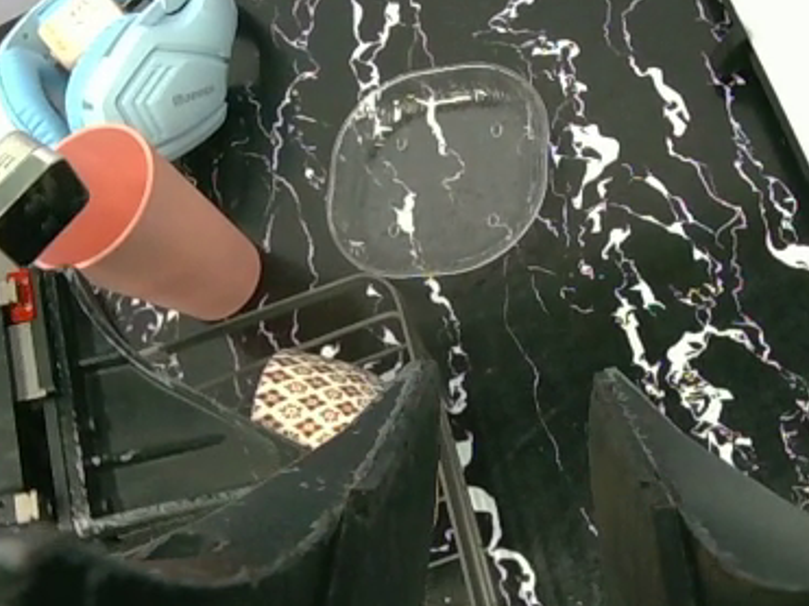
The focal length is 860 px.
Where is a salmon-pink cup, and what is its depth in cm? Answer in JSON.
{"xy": [147, 240], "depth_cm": 44.8}
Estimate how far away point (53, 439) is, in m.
0.296
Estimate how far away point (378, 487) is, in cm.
9.5
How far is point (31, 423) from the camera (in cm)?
29.5
